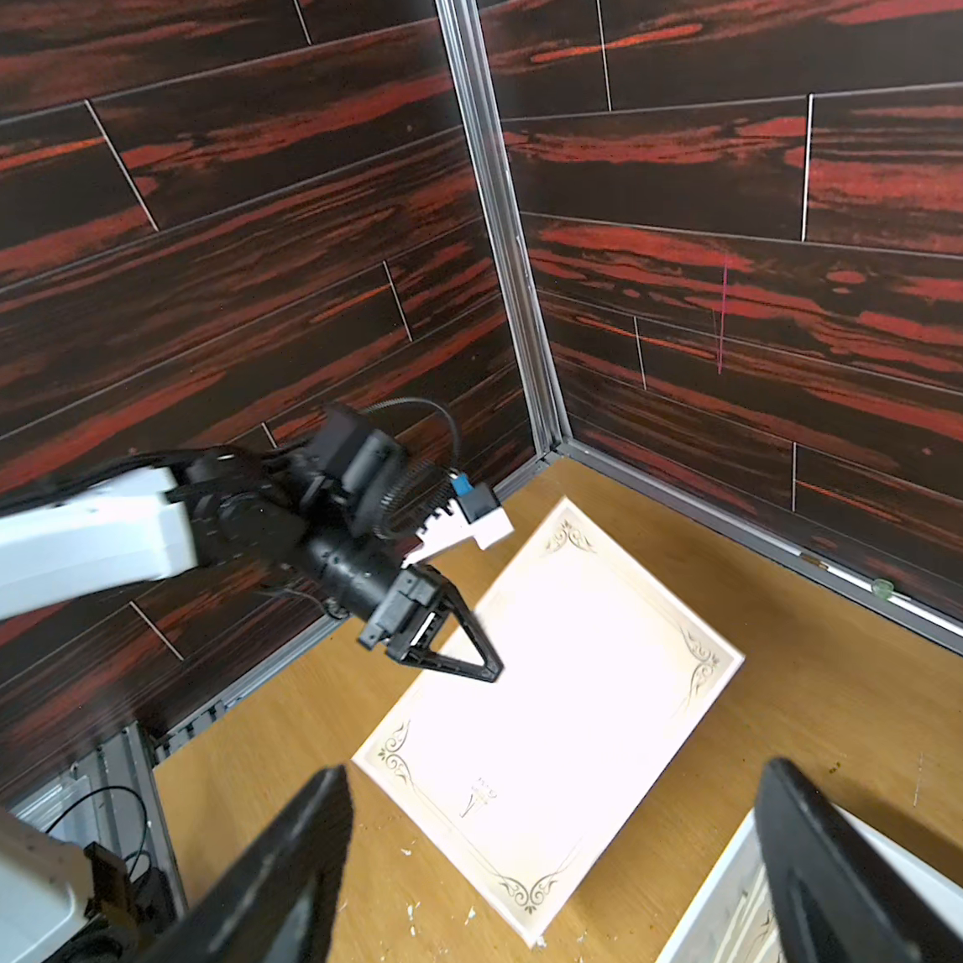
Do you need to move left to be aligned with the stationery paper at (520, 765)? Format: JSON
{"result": true}
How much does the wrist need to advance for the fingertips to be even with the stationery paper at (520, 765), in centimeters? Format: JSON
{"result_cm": 24.0}
